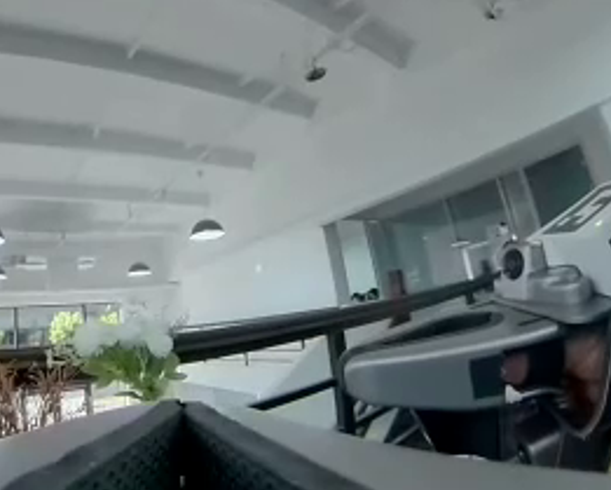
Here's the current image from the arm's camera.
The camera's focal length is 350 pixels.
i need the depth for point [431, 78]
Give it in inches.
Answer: 172.2 in
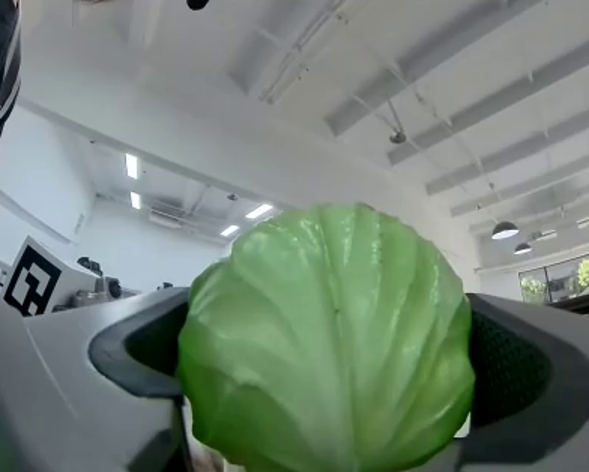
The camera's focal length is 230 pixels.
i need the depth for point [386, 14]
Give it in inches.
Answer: 58.5 in
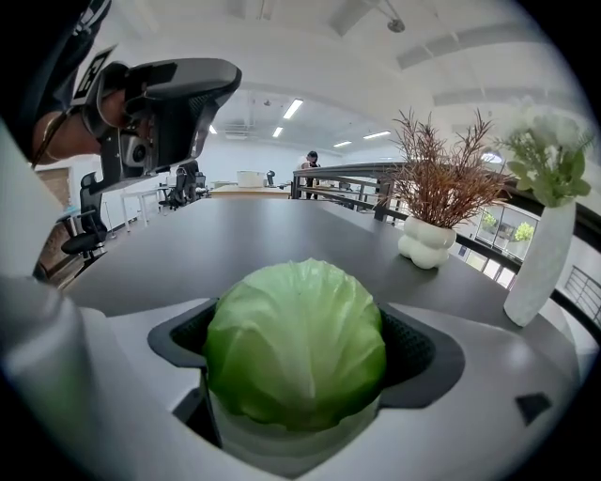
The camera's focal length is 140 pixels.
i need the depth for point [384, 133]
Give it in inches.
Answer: 151.0 in
